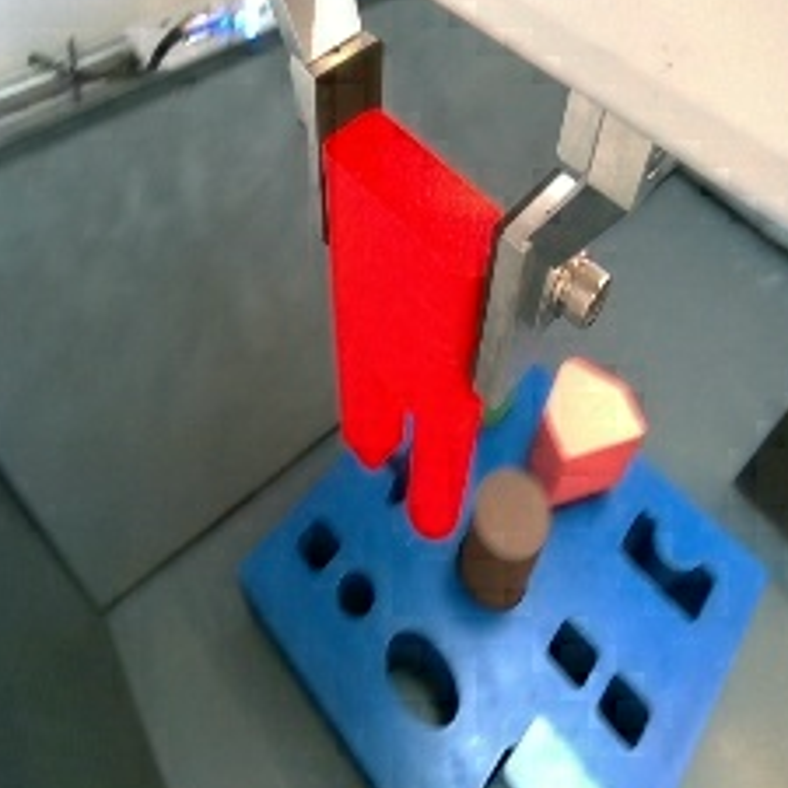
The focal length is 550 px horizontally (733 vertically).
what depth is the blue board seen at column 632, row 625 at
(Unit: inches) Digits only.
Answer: 12.3
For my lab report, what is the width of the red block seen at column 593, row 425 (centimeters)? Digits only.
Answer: 5.2
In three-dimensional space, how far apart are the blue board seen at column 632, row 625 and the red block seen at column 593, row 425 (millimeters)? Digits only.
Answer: 89
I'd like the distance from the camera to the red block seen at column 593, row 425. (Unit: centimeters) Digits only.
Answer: 31.3
